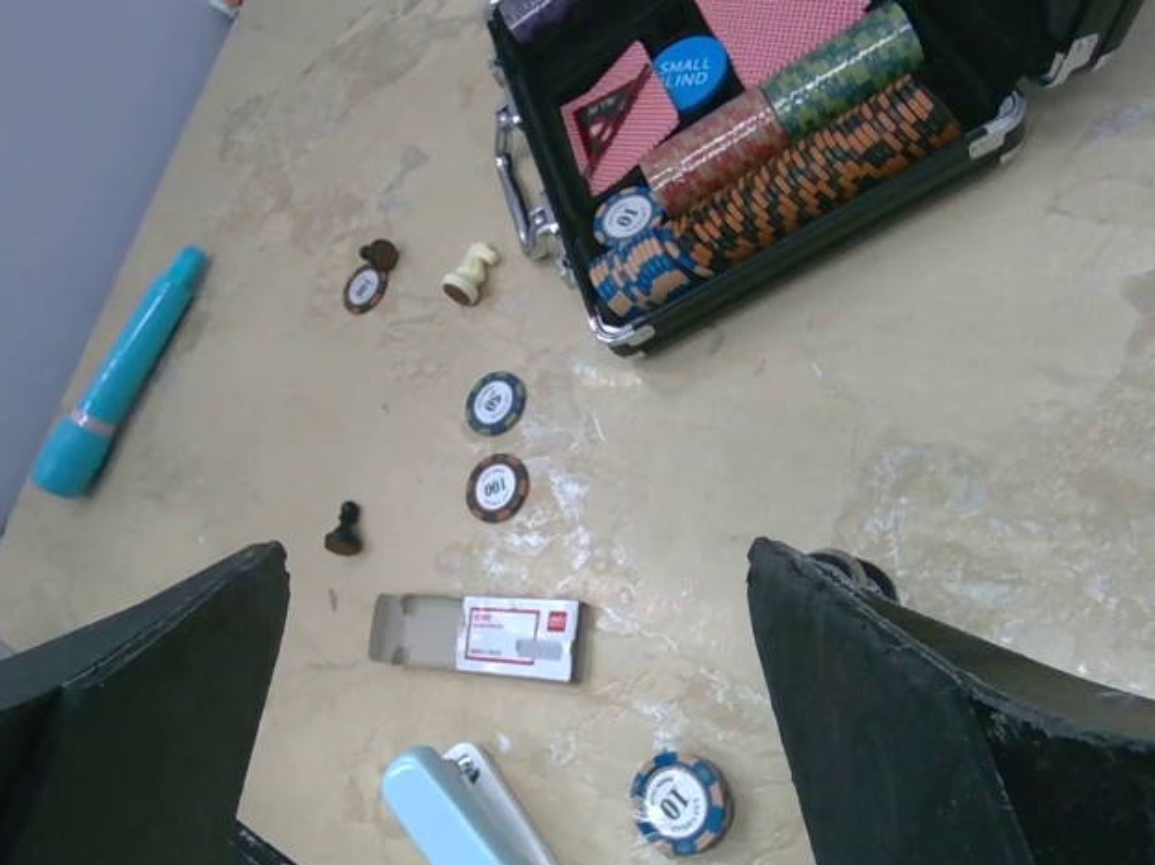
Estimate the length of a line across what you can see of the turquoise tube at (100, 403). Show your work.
True size ≈ 23.0 cm
Edges: (53, 493), (186, 246)
Apparent size = √((186 - 53)² + (493 - 246)²) = 281 px
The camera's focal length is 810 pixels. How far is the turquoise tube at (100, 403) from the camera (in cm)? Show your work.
Depth = focal length × true size / apparent size = 810 × 23.0 / 281 = 66.3 cm
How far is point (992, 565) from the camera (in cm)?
31.3
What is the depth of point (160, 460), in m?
0.637
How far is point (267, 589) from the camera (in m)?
0.134
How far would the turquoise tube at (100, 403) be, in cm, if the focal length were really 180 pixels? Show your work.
Depth = focal length × true size / apparent size = 180 × 23.0 / 281 = 14.7 cm
